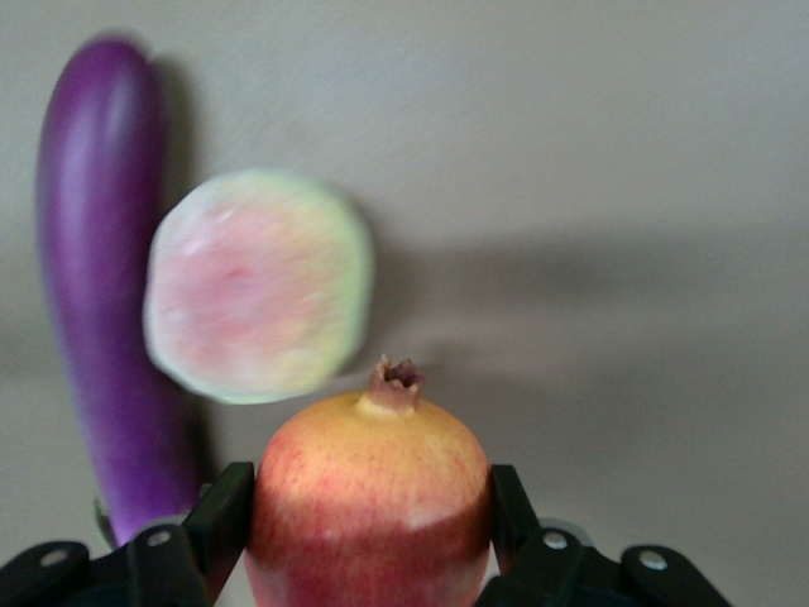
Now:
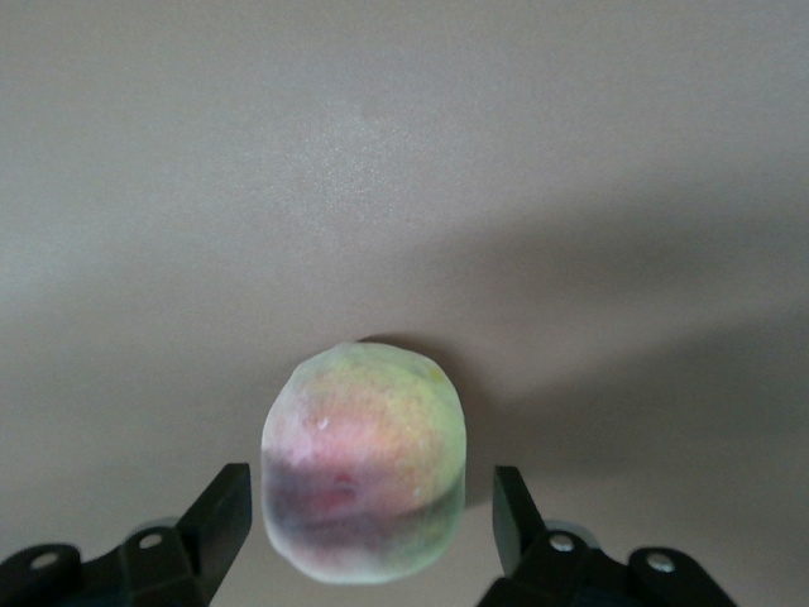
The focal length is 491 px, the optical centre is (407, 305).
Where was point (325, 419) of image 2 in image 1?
[230, 210]
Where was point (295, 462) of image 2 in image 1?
[191, 249]
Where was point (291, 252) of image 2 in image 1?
[214, 82]
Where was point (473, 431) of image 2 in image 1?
[376, 291]
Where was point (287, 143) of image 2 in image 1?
out of view
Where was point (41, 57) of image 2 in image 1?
out of view
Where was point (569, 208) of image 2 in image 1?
[493, 78]
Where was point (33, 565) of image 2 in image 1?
on the gripper
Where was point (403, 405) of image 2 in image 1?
[312, 213]
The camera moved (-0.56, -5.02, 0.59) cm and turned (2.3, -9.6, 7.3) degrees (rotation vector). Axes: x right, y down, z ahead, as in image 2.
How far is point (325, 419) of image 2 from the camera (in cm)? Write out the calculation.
Same point in image 1: (230, 210)
Lens distortion: small
With the camera's turn undone = (230, 210) rotated by (-2.3, 9.6, -7.3) degrees = (310, 251)
Shift in y = 251 − 419 = -168 px
Pixels from centre = 251 − 305 = -54 px
Depth = (focal length × move down − pixels from centre × move ahead) / shift = (491 × (-5.02) − (-54) × 0.59) / (-168) = (-2464.82 − (-31.86)) / (-168) = -2432.96 / (-168) = 14.5 cm
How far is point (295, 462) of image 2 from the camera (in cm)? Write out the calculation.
Same point in image 1: (191, 249)
Lens distortion: small
With the camera's turn undone = (191, 249) rotated by (-2.3, 9.6, -7.3) degrees = (280, 293)
Shift in y = 293 − 462 = -169 px
Pixels from centre = 293 − 305 = -12 px
Depth = (focal length × move down − pixels from centre × move ahead) / shift = (491 × (-5.02) − (-12) × 0.59) / (-169) = (-2464.82 − (-7.08)) / (-169) = -2457.74 / (-169) = 14.5 cm
